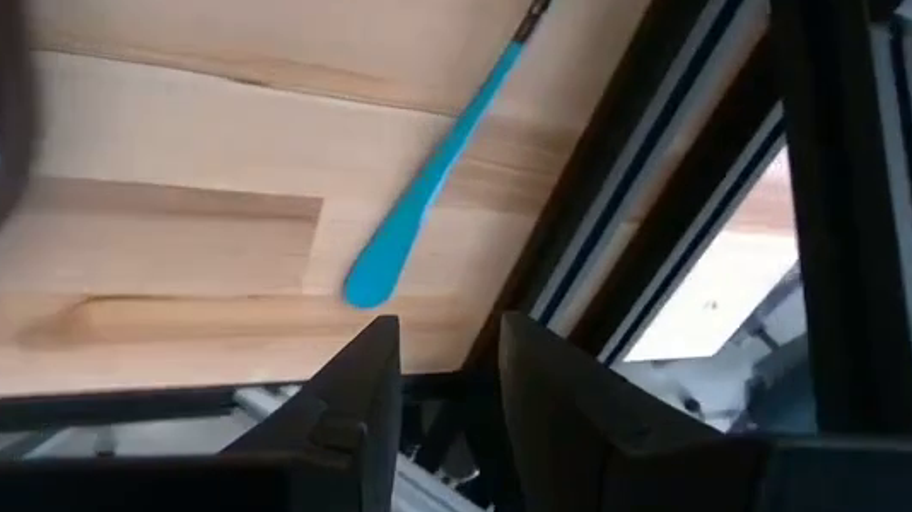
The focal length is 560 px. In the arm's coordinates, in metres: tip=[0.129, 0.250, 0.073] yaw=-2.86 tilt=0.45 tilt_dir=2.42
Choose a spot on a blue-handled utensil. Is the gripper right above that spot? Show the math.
Blue-handled utensil: pixel (426, 188)
Going straight down, the gripper lands at: (355, 111)
Offset right in the image ~ 0.025 m
Offset up in the image ~ -0.034 m
Image right, in the arm's axes = (cos(yaw), sin(yaw)) = (cos(-2.86), sin(-2.86)) = (-0.961, -0.278)
Image up, in the arm's axes = (-sin(yaw), cos(yaw)) = (0.278, -0.961)
Move = offset right * image right + offset up * image up = 0.025 * (-0.961, -0.278) + (-0.034) * (0.278, -0.961) = (-0.033, 0.026) m
Target = tip + move = (0.129, 0.250) + (-0.033, 0.026) = (0.096, 0.276) m
Distance to move = sqrt((-0.033)**2 + 0.026**2) = 0.042 m
Lined up (within 0.02 m)? 0.042 >= 0.02, so no
